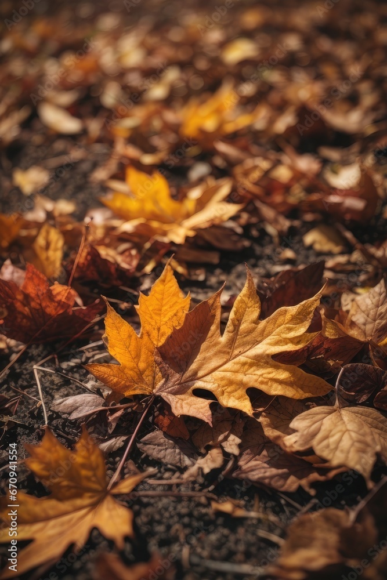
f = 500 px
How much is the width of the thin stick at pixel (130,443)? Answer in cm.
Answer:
0.2 cm
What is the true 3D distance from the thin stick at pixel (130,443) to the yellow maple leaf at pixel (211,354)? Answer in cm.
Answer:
6.0 cm
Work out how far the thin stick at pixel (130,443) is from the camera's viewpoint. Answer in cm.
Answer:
24.8 cm
